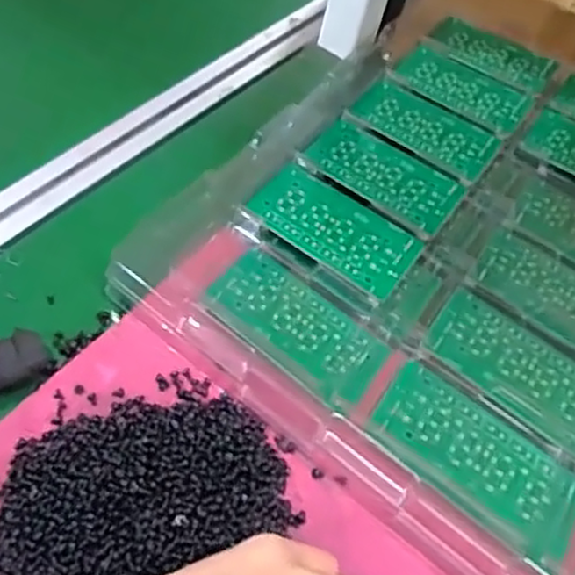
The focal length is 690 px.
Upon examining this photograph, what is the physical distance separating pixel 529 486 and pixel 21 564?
0.259 metres

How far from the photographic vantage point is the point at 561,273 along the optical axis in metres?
0.504

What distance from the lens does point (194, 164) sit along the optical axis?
0.522 meters

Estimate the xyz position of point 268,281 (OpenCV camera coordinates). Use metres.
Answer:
(-0.014, -0.007, 0.448)

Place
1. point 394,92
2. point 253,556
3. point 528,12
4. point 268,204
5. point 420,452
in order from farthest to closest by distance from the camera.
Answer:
1. point 528,12
2. point 394,92
3. point 268,204
4. point 420,452
5. point 253,556

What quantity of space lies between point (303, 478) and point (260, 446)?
27mm

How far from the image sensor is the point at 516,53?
62.6 centimetres

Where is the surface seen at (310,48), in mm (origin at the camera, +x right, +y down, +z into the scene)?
(22, -228, 633)

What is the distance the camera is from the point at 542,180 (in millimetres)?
551

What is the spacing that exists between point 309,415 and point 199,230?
14.8cm

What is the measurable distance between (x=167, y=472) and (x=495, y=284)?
246 millimetres

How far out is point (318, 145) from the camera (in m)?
0.509

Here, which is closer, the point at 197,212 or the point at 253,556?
the point at 253,556

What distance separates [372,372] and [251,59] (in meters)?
0.328

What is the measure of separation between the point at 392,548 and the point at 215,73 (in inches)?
15.24

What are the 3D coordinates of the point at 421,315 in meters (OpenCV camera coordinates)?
(0.080, 0.013, 0.453)

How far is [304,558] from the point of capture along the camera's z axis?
0.312 meters

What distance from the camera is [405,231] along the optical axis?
0.476m

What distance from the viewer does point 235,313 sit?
424 millimetres

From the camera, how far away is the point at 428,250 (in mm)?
474

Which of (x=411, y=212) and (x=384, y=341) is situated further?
(x=411, y=212)

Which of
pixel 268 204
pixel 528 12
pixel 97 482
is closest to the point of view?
pixel 97 482
